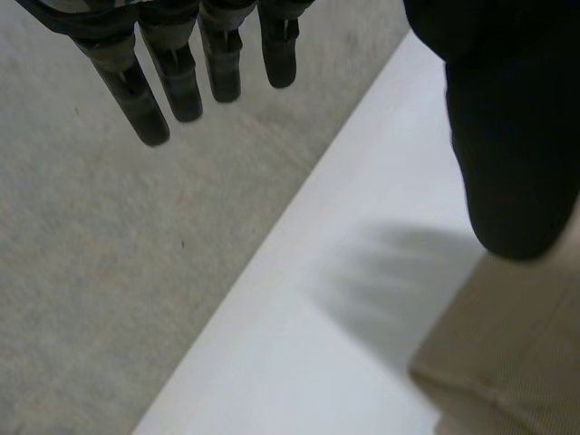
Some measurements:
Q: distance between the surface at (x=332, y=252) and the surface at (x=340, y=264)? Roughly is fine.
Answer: 28 mm
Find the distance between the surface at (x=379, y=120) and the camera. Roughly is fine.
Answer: 465 mm
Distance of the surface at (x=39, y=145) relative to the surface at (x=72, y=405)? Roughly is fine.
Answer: 367 mm
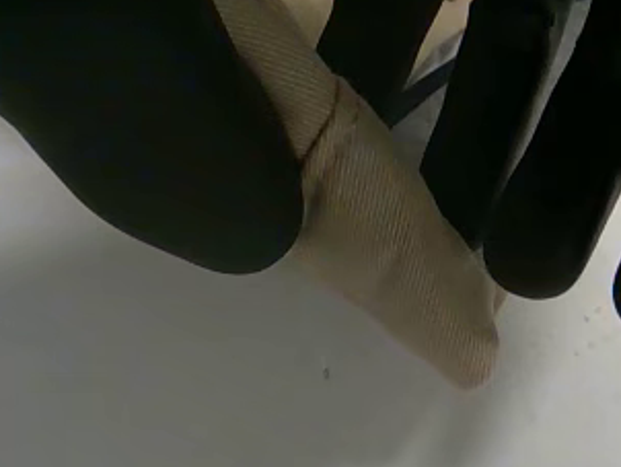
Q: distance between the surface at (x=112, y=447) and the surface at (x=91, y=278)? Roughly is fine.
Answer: 31 mm
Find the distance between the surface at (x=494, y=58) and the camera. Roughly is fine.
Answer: 141 mm
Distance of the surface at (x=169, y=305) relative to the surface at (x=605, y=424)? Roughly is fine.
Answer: 105 mm
